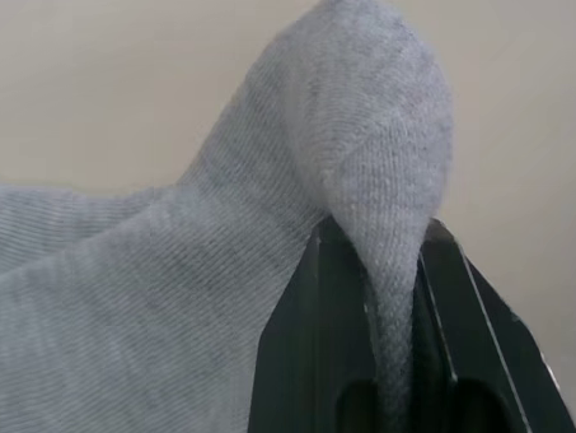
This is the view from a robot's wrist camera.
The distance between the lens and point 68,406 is 9.7 centimetres.
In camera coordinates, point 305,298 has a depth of 6.4 centimetres.
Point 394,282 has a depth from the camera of 6.7 centimetres.
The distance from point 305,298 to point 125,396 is 5.1 centimetres.
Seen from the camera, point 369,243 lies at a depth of 6.8 centimetres.
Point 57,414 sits 9.6 centimetres from the camera.
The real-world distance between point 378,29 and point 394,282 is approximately 4.2 centimetres.
